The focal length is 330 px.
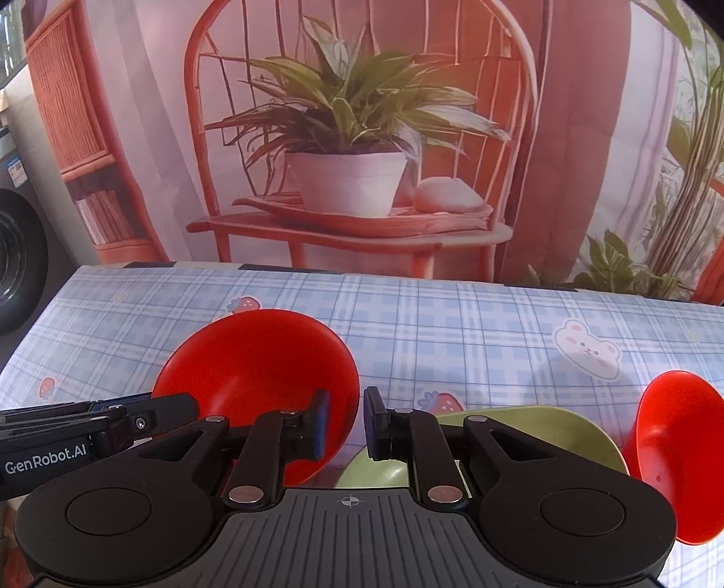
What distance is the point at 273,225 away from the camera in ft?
1.487

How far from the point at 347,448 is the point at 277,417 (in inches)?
4.38

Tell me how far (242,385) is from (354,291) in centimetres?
13.5

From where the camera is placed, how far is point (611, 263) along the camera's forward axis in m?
0.385

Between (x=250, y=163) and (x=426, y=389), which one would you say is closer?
(x=426, y=389)

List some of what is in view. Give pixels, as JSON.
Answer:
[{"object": "red bowl", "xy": [669, 457]}, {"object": "green plate", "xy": [543, 434]}]

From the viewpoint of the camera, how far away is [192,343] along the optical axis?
194 millimetres

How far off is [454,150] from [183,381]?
34.9 centimetres

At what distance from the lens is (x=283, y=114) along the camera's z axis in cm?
33.0

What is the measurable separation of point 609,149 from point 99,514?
493mm

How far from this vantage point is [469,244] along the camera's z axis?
1.387 feet

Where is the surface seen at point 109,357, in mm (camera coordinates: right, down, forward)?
(-216, 37, 253)

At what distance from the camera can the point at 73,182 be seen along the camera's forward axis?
1.359 ft

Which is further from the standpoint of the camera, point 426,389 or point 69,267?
point 69,267

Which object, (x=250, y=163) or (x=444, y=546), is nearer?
(x=444, y=546)

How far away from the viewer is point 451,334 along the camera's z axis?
24.6cm

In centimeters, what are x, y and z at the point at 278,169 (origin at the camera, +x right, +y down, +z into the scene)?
(-8.3, -18.1, 38.6)

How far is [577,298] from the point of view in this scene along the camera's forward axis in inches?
10.38
